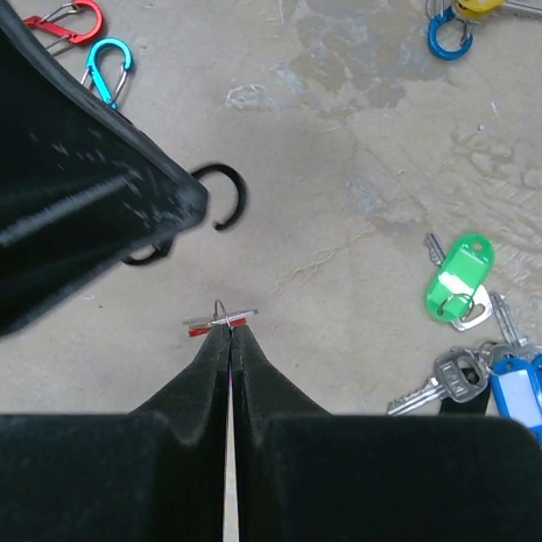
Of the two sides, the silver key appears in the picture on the right.
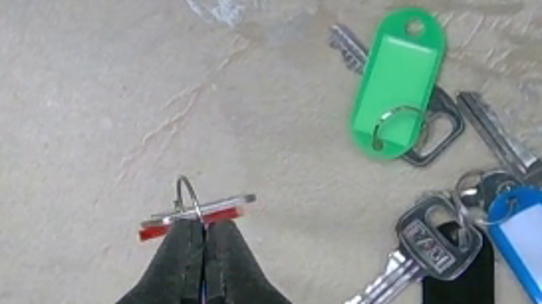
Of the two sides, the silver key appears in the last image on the right.
